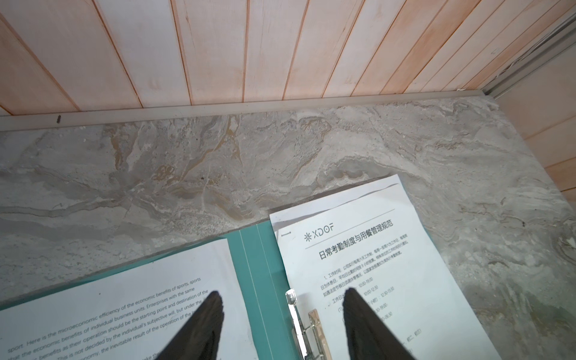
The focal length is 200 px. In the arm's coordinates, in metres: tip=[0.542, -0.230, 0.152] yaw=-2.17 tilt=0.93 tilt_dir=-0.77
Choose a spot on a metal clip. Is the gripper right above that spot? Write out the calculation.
Metal clip: at (298, 324)
Spot straight below the gripper: (252, 294)
Offset right in the image ≈ 0.047 m
Offset up in the image ≈ -0.026 m
Image right, in the arm's axes = (cos(yaw), sin(yaw)) = (cos(-2.17), sin(-2.17)) = (-0.564, -0.826)
Image up, in the arm's axes = (-sin(yaw), cos(yaw)) = (0.826, -0.564)
Move = offset right * image right + offset up * image up = 0.047 * (-0.564, -0.826) + (-0.026) * (0.826, -0.564) = (-0.048, -0.024) m
New position = tip + move = (0.542, -0.230) + (-0.048, -0.024) = (0.494, -0.254) m
Distance to move = sqrt((-0.048)^2 + (-0.024)^2) = 0.054 m
Lined up (within 0.02 m)? 0.054 >= 0.02, so no
